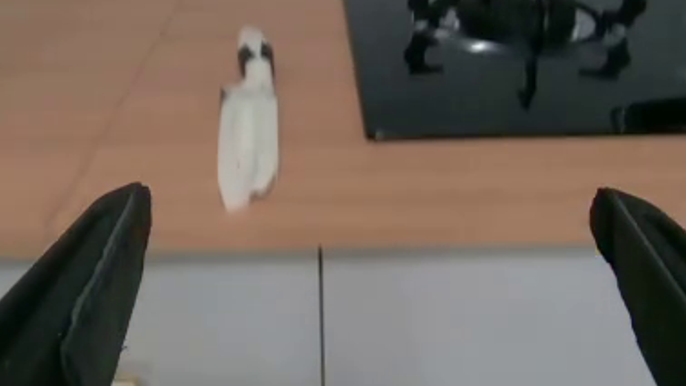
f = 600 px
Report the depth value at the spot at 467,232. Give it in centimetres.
37.7 cm
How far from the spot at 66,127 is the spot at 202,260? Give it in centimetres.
13.4 cm
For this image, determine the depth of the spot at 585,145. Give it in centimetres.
42.8 cm
